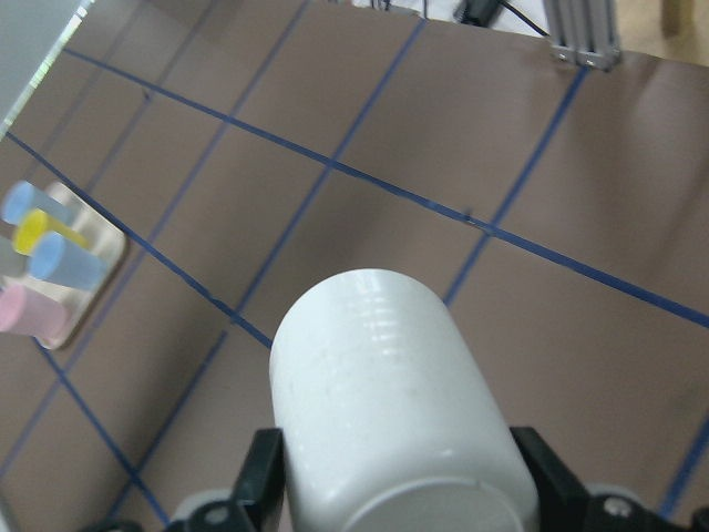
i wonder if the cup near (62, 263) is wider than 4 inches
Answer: no
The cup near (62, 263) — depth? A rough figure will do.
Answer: 30 inches
